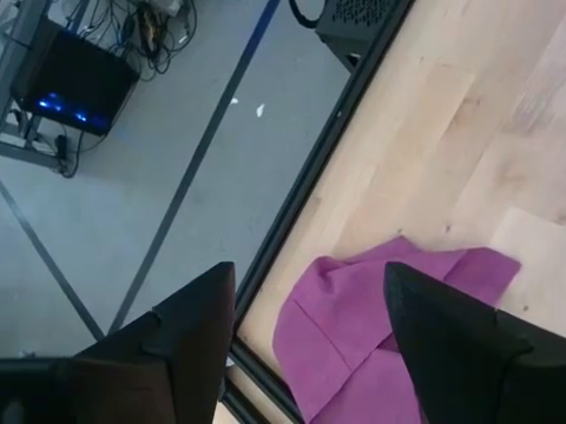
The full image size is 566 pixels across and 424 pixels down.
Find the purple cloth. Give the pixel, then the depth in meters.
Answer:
[369, 343], 0.388 meters

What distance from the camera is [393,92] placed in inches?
18.15

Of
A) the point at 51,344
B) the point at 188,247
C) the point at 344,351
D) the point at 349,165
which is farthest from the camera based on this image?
the point at 51,344

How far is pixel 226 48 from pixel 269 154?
0.656 metres

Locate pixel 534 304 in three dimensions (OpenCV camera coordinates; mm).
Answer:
(232, 86, 352)

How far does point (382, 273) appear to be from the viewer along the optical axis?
40.1 centimetres

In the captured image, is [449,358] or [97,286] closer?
[449,358]

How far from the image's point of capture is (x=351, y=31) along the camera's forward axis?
82.8 centimetres

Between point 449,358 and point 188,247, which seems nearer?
point 449,358

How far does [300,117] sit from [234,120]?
0.364m

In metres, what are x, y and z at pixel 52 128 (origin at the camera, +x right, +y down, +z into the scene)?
(-1.613, -0.581, 2.631)

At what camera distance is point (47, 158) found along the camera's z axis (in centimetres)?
239.9

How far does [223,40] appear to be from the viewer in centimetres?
189.2

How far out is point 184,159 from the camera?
6.266 ft

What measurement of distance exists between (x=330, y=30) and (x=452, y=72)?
512 millimetres

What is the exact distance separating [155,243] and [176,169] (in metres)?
0.391

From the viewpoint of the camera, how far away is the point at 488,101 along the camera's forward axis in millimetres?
403

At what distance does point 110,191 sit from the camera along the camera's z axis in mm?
2221
